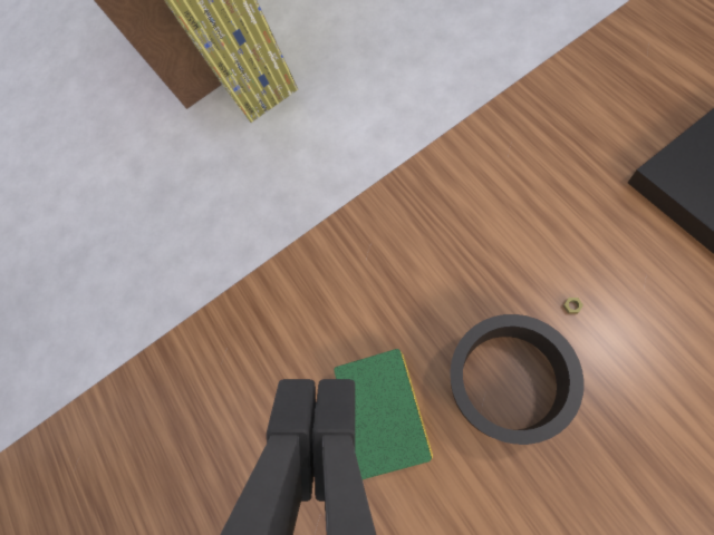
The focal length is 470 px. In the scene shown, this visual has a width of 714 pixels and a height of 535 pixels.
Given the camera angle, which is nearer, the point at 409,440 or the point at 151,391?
the point at 409,440

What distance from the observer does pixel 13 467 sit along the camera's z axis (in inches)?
17.97

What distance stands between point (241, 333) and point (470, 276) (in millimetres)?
224

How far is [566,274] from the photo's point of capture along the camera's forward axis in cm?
41.1

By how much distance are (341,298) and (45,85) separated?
5.928 feet

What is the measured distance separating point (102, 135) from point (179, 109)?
28.0cm

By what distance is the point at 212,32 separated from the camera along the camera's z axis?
114.9cm

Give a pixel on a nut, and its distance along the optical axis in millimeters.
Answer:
(570, 310), 395 millimeters

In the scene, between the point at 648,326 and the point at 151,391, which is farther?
the point at 151,391

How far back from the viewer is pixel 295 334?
0.44 meters

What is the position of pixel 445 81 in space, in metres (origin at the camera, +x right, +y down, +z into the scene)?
(0.258, -0.541, 1.364)

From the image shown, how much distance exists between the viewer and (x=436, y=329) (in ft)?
1.37

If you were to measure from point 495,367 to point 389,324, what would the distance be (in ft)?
0.32

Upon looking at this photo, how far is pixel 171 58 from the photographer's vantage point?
1.35 meters

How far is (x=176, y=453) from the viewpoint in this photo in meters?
0.43

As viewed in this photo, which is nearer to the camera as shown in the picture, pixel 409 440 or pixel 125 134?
pixel 409 440

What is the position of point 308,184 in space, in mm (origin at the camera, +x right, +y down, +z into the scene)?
(-140, -239, 1347)

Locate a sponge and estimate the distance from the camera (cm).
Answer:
[386,415], 37.5 cm

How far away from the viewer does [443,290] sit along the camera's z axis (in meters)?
0.43
